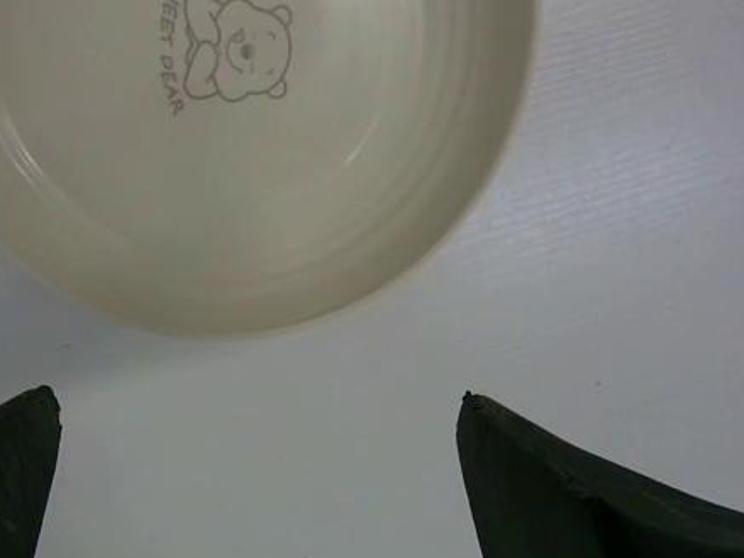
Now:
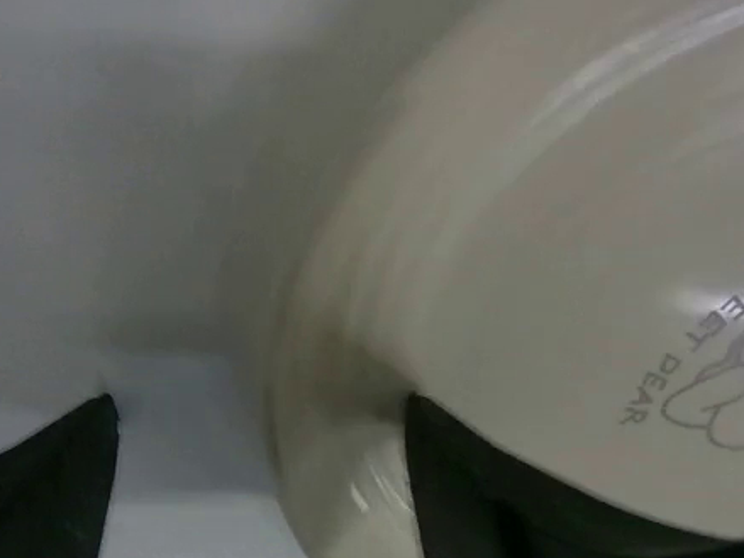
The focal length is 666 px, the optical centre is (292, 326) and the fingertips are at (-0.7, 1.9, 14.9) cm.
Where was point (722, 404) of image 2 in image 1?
[213, 72]
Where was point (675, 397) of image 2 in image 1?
[186, 81]
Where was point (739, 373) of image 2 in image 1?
[205, 48]
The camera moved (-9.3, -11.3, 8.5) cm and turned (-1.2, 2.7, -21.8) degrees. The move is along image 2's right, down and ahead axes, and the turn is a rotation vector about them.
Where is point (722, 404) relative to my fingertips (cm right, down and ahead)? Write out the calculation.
In image 1: (213, 72)
Lens distortion: small
Corrected for the turn = (213, 72) rotated by (1.2, -2.7, 21.8) degrees = (285, 38)
Parallax in x = 285 - 722 = -437 px
Pixels from centre = 285 - 292 = -7 px
Depth = (focal length * move right - pixels from centre * move ahead) / parallax = (666 * (-9.3) - (-7) * 8.5) / (-437) = (-6193.8 - (-59.5)) / (-437) = -6134.3 / (-437) = 14.0 cm
Right of the camera ~ 9.2 cm
Down from the camera ~ 1.7 cm
From the fingertips = (right, down, depth) - fingertips = (9.2, 1.7, 14.0) - (-0.7, 1.9, 14.9) = (9.9, -0.2, -0.9) cm
Between the fingers? no
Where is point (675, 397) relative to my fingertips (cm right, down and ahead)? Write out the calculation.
In image 1: (186, 81)
Lens distortion: small
Corrected for the turn = (186, 81) rotated by (1.2, -2.7, 21.8) degrees = (256, 36)
Parallax in x = 256 - 675 = -419 px
Pixels from centre = 256 - 292 = -36 px
Depth = (focal length * move right - pixels from centre * move ahead) / parallax = (666 * (-9.3) - (-36) * 8.5) / (-419) = (-6193.8 - (-306)) / (-419) = -5887.8 / (-419) = 14.1 cm
Right of the camera = (x - centre x) * depth / focal length = (675 - 292) * 14.1 / 666 = 8.1 cm
Down from the camera = (y - centre y) * depth / focal length = (397 - 326) * 14.1 / 666 = 1.5 cm
From the fingertips = (right, down, depth) - fingertips = (8.1, 1.5, 14.1) - (-0.7, 1.9, 14.9) = (8.8, -0.4, -0.8) cm
Between the fingers? no
